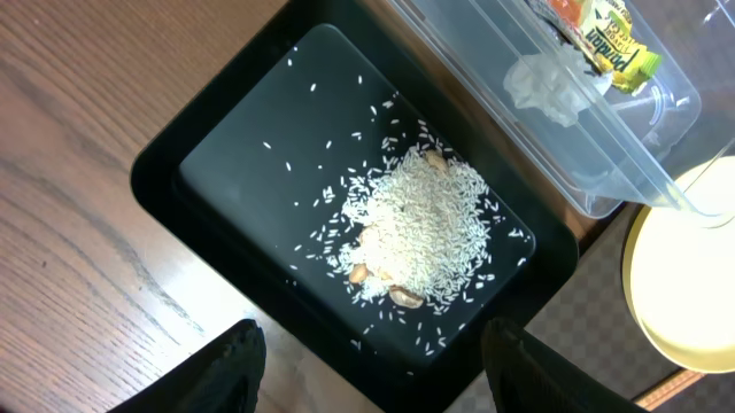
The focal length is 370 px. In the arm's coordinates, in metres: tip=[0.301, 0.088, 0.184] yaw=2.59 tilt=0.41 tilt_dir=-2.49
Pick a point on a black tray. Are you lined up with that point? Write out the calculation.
Black tray: pixel (215, 185)
Going straight down, the gripper lands at: (330, 231)
Offset right in the image ≈ -0.083 m
Offset up in the image ≈ 0.034 m
Image right, in the arm's axes = (cos(yaw), sin(yaw)) = (cos(2.59), sin(2.59)) = (-0.852, 0.524)
Image up, in the arm's axes = (-sin(yaw), cos(yaw)) = (-0.524, -0.852)
Move = offset right × image right + offset up × image up = -0.083 × (-0.852, 0.524) + 0.034 × (-0.524, -0.852) = (0.053, -0.072) m
Target = tip + move = (0.301, 0.088) + (0.053, -0.072) = (0.354, 0.016) m
Distance to move = √(0.053² + (-0.072)²) = 0.089 m
Lined up (within 0.02 m)? 0.089 ≥ 0.02, so no
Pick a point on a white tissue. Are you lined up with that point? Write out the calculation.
White tissue: pixel (547, 92)
Going straight down, the gripper lands at: (330, 231)
Offset right in the image ≈ 0.137 m
Offset up in the image ≈ 0.098 m
Image right, in the arm's axes = (cos(yaw), sin(yaw)) = (cos(2.59), sin(2.59)) = (-0.852, 0.524)
Image up, in the arm's axes = (-sin(yaw), cos(yaw)) = (-0.524, -0.852)
Move = offset right × image right + offset up × image up = 0.137 × (-0.852, 0.524) + 0.098 × (-0.524, -0.852) = (-0.168, -0.012) m
Target = tip + move = (0.301, 0.088) + (-0.168, -0.012) = (0.133, 0.076) m
Distance to move = √((-0.168)² + (-0.012)²) = 0.168 m
Lined up (within 0.02 m)? 0.168 ≥ 0.02, so no
